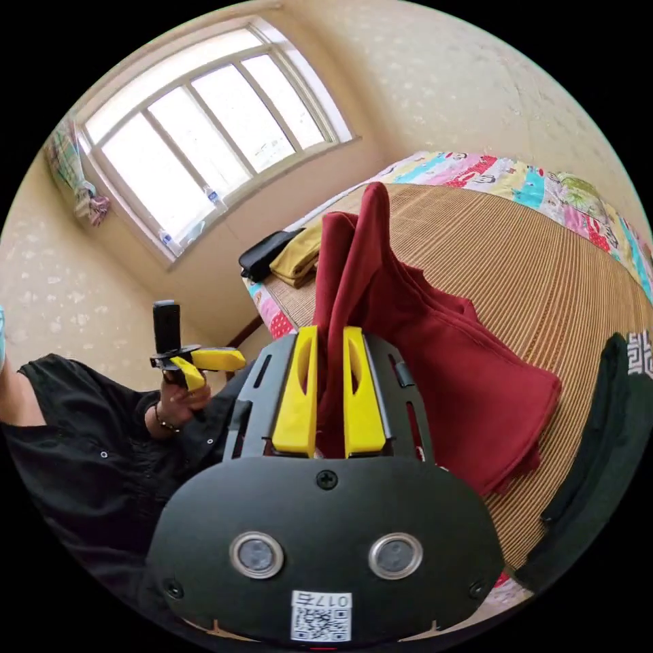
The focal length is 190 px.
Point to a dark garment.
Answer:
[598,436]

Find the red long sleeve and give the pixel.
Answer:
(434,354)

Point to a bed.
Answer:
(544, 259)

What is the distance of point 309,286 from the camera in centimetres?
61.6

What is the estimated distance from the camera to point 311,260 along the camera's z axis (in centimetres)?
62.0

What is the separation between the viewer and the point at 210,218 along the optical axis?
141.3cm
